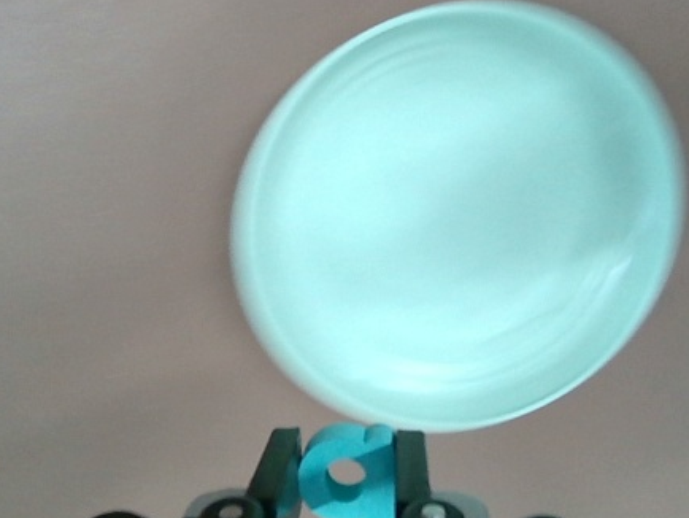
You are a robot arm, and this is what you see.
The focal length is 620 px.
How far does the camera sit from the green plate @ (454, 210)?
The depth is 29 cm.
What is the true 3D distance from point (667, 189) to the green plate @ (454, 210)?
Roughly 10 cm.
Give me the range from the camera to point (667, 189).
Close to 27 cm.
